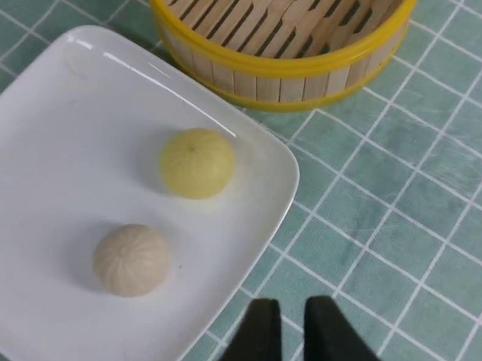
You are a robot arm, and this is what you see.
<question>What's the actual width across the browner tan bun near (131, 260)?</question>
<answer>5.1cm</answer>
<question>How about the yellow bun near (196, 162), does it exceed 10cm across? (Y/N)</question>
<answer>N</answer>
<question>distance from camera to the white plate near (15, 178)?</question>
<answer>44.7cm</answer>
